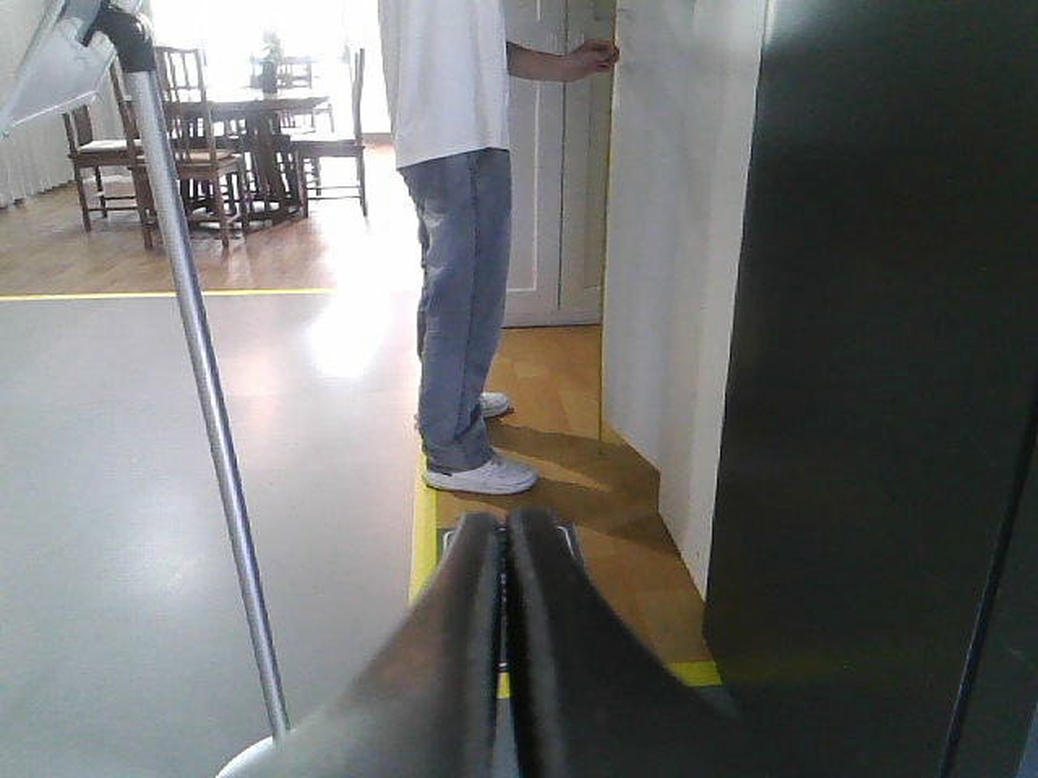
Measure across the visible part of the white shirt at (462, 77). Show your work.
Real size ≈ 25.0 cm
Endpoints: (387, 84), (506, 73)
Apparent size = √((506 − 387)² + (84 − 73)²) = 120 px
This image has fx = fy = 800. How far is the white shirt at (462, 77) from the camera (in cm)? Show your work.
Distance = focal length × real size ÷ apparent size = 800 × 25.0 ÷ 120 = 166.7 cm
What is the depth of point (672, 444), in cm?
175.1
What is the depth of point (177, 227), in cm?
77.2
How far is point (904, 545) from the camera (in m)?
0.79
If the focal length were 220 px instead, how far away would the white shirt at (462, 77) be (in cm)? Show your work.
Distance = focal length × real size ÷ apparent size = 220 × 25.0 ÷ 120 = 45.8 cm
